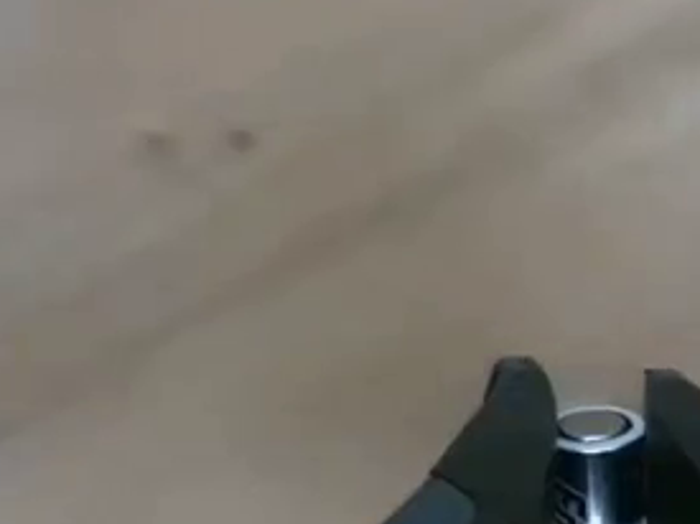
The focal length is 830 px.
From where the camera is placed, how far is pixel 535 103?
0.088m

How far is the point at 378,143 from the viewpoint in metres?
0.090

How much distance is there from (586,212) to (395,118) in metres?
0.024

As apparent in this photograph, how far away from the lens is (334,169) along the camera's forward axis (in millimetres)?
91

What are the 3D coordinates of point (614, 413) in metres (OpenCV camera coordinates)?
(0.031, 0.018, 0.093)

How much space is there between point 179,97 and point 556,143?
40 mm

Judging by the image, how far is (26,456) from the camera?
101 millimetres

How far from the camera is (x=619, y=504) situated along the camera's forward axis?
3.54 inches

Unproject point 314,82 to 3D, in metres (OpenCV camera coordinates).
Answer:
(-0.003, -0.019, 0.089)

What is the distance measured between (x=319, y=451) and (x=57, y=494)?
0.097ft

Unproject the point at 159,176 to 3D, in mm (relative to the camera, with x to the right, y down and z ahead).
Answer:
(-19, -9, 92)

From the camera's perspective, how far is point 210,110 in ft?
0.296

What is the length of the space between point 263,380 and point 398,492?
0.070 ft

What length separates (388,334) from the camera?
0.095 m

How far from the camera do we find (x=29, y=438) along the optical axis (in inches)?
3.95

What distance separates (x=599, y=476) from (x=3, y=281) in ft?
0.220

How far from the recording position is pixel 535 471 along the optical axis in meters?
0.072

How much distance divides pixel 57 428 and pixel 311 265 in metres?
0.034
